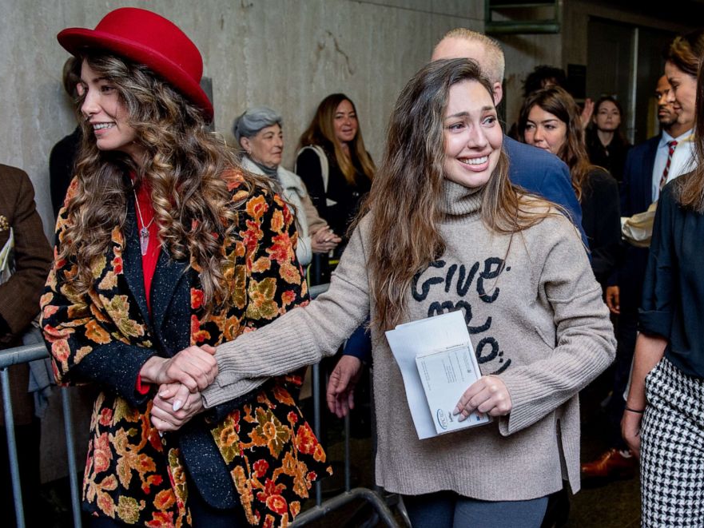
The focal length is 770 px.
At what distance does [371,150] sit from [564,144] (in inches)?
103

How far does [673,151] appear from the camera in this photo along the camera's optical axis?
4.14 meters

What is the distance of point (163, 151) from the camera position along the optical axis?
194cm

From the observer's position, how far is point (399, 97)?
2.02 meters

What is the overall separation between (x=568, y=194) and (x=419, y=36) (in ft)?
15.1

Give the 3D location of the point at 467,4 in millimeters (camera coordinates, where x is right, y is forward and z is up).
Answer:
(1108, 7423, 2502)

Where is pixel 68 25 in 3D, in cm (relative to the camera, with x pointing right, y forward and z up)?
(-157, 424, 133)

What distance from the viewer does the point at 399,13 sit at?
6.52m

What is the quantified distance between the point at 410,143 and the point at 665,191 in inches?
29.8

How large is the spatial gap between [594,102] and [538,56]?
5.07 feet

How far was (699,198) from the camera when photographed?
203 cm

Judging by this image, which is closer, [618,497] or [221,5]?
[618,497]

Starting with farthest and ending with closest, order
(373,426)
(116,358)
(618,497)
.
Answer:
(618,497)
(373,426)
(116,358)

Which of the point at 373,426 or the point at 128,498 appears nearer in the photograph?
the point at 128,498

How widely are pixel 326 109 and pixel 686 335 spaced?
12.7ft

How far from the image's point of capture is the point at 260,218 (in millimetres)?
2002

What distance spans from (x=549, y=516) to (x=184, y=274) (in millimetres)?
1317

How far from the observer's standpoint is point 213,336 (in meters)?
1.96

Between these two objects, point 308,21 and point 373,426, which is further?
point 308,21

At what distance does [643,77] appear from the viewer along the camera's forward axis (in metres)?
11.5

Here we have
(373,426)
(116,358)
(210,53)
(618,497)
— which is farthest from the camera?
(210,53)

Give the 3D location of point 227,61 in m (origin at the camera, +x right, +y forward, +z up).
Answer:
(-0.83, 5.10, 1.35)

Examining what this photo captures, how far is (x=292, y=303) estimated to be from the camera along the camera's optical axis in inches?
80.9
